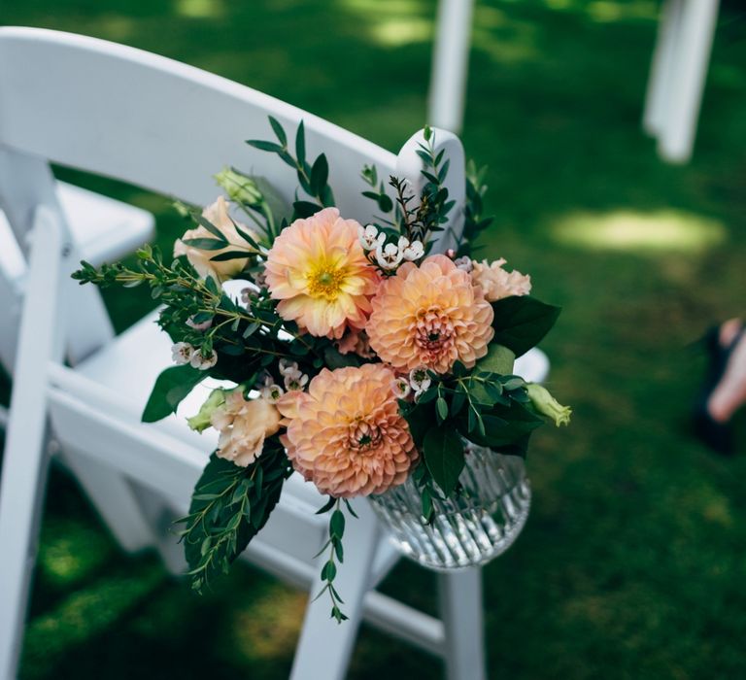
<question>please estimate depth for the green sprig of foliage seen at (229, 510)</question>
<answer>92.1 centimeters</answer>
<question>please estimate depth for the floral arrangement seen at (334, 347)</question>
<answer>91.3 centimeters</answer>
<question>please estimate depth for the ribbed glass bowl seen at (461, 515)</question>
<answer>98.9 centimeters</answer>
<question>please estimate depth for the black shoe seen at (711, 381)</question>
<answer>186.0 centimeters</answer>
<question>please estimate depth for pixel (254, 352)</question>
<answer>91.3 centimeters</answer>
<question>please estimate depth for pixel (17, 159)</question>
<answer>111.3 centimeters</answer>
